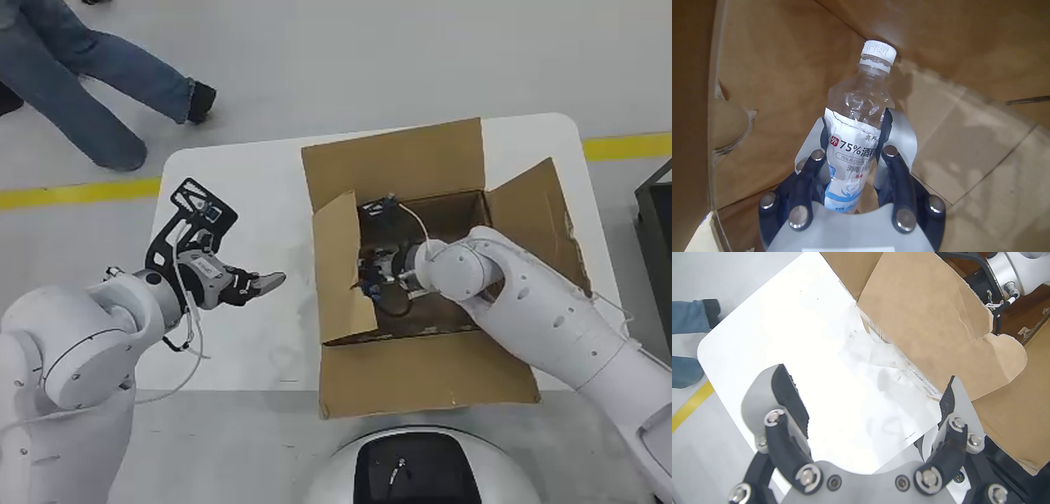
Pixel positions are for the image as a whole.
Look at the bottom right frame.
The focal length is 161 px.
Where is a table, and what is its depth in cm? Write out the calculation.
Position in the image: (795, 325)
Edge pixels: (745, 301), (880, 467)
Size in the image = √((880 − 745)² + (467 − 301)²) = 214 px
Real size ≈ 59.9 cm
Distance from the camera = focal length × real size / size in the image = 161 × 59.9 / 214 = 45.1 cm
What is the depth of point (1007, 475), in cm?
64.1
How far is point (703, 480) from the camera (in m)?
1.05
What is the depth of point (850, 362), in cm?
42.4
